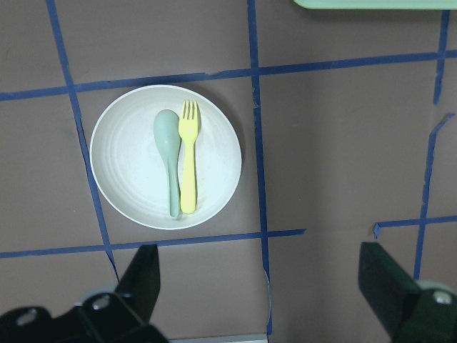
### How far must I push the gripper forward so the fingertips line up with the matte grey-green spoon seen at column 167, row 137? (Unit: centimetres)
28.4

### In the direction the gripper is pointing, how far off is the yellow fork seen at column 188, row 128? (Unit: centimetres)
28.1

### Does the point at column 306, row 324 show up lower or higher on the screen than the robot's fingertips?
lower

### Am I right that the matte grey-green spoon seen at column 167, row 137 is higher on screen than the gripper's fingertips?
yes

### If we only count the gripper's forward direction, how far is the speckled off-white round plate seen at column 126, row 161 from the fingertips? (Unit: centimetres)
30.1

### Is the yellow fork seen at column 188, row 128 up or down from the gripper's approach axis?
up

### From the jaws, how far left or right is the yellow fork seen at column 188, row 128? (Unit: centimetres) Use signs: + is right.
-7.7

